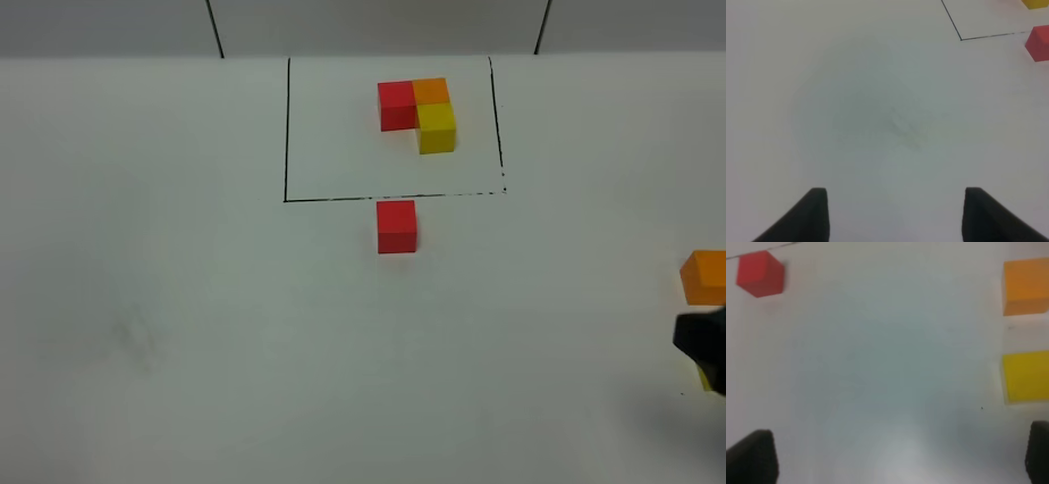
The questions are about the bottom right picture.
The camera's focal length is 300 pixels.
the loose red cube located at (760, 273) left-right relation to gripper = Left
the loose orange cube located at (1026, 286) left-right relation to gripper = Right
the loose yellow cube located at (1026, 375) left-right relation to gripper = Right
fingertips to the loose red cube located at (760, 273) along approach axis = 278 millimetres
Image vertical correction to aim the jaws at the loose red cube located at (760, 273) = Up
the loose orange cube located at (1026, 286) approach-axis distance ahead of gripper = 187 millimetres
